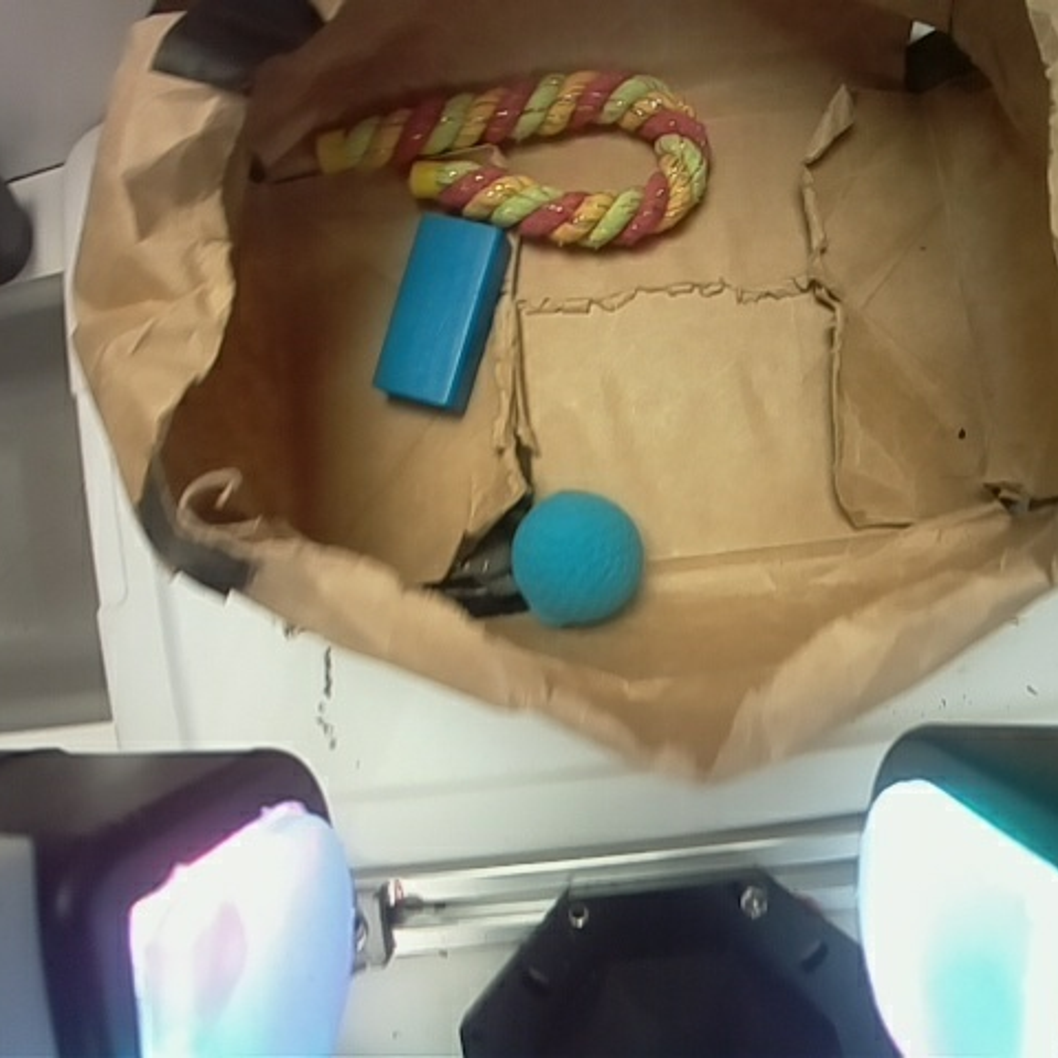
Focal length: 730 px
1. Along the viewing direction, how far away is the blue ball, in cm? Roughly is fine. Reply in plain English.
22 cm.
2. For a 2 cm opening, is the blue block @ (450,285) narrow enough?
no
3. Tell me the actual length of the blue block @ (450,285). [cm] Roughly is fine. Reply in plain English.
Probably 6 cm.
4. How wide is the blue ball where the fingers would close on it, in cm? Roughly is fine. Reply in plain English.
Around 4 cm across.
